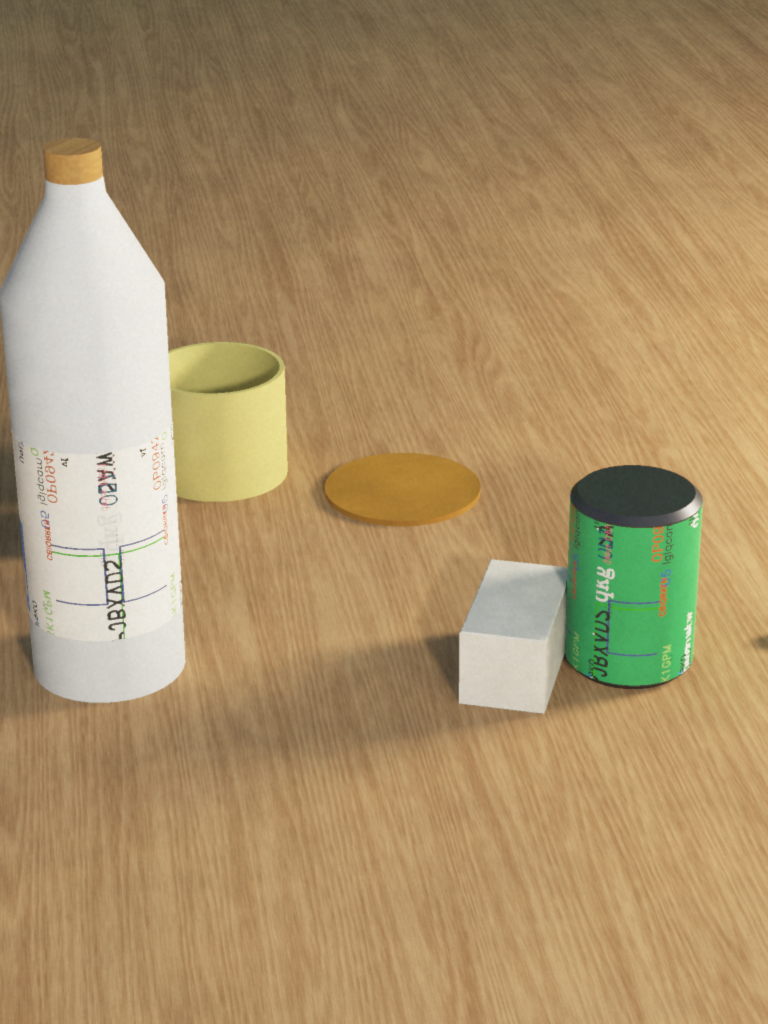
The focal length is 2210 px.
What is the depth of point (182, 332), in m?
1.75
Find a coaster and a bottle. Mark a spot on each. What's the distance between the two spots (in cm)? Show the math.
Coaster: at (402, 489), depth ≈ 148.1 cm
Bottle: at (93, 442), depth ≈ 117.6 cm
Gap across the image ≈ 16.9 cm
Depth gap = 148.1 − 117.6 = 30.5 cm
Total distance = √(gap across the image² + depth gap²) = √(16.9² + 30.5²) = 34.9 cm
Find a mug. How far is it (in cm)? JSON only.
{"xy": [229, 425], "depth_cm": 145.2}
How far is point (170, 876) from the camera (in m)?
1.10
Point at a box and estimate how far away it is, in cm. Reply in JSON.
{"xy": [514, 637], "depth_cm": 121.6}
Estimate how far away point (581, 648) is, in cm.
125.7
